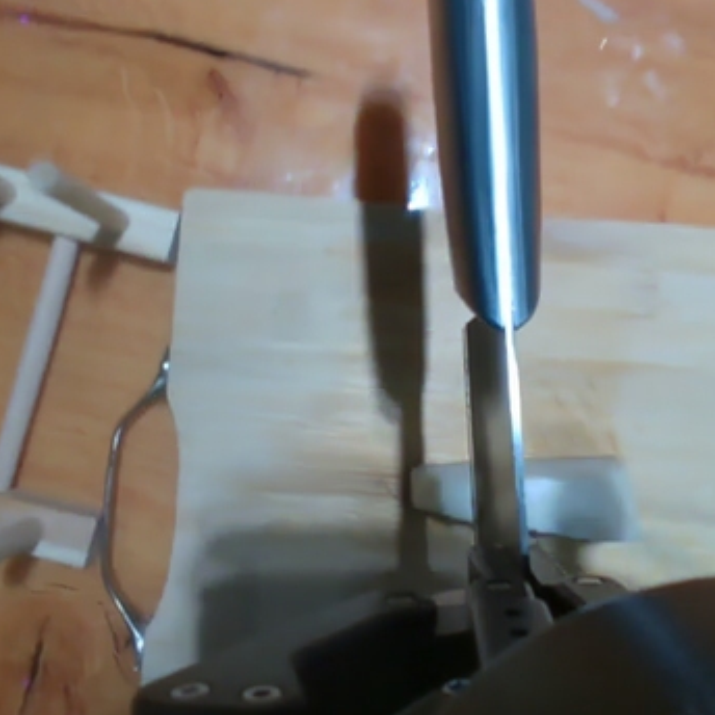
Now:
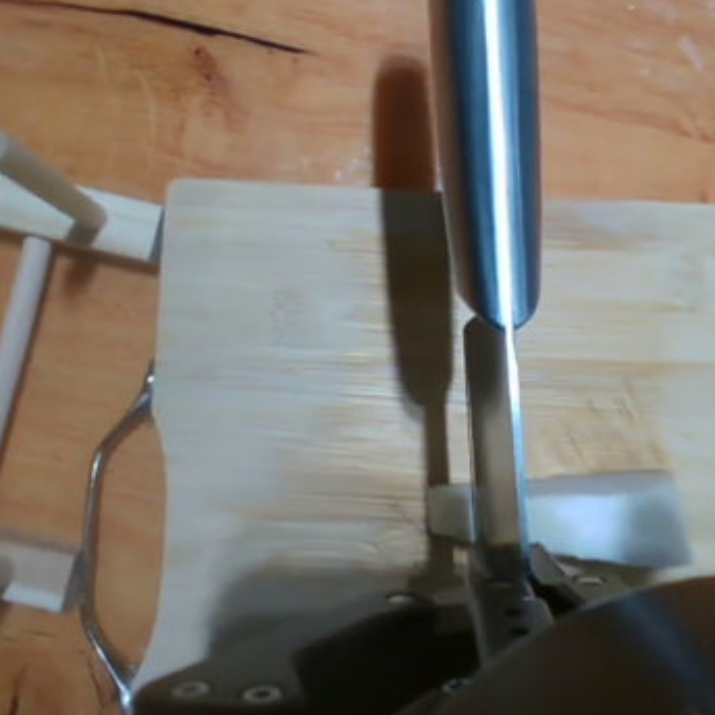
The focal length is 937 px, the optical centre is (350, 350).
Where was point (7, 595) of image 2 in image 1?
[36, 552]
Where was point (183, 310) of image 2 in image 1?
[196, 306]
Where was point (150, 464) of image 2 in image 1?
[164, 440]
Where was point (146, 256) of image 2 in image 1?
[164, 257]
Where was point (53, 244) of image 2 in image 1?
[79, 243]
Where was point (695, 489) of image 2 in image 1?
[643, 475]
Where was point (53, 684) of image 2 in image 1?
[73, 633]
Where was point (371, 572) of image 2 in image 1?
[357, 541]
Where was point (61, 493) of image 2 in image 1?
[83, 465]
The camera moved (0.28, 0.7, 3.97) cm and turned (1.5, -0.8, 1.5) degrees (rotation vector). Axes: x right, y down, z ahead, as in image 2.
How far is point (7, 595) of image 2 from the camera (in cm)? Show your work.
In image 1: (36, 552)
Lens distortion: small
With the camera's turn undone = (36, 552) rotated by (-1.5, 0.8, -1.5) degrees = (54, 585)
Disparity in x = 54 - 7 = 47 px
Pixels from centre = 54 - 350 = -296 px
Depth = (focal length × move right - pixels from centre × move ahead) / disparity = (937 × 0.28 - (-296) × 3.97) / 47 = (262.36 - (-1175.12)) / 47 = 1437.48 / 47 = 30.6 cm
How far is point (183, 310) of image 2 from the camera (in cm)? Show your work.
In image 1: (196, 306)
Lens distortion: small
With the camera's turn undone = (196, 306) rotated by (-1.5, 0.8, -1.5) degrees = (209, 334)
Disparity in x = 209 - 183 = 26 px
Pixels from centre = 209 - 350 = -141 px
Depth = (focal length × move right - pixels from centre × move ahead) / disparity = (937 × 0.28 - (-141) × 3.97) / 26 = (262.36 - (-559.77)) / 26 = 822.13 / 26 = 31.6 cm
